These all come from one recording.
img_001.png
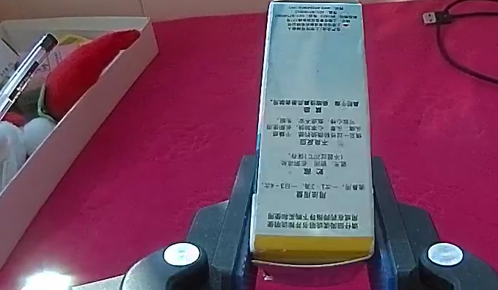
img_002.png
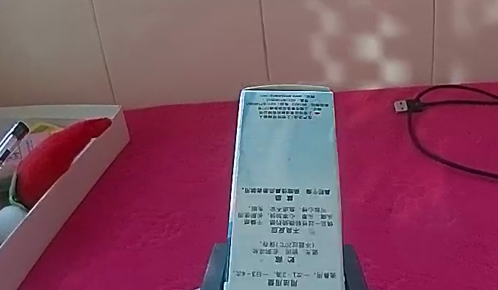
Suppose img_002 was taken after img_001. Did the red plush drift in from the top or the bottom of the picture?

the top

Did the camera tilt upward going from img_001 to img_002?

yes

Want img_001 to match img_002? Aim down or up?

up

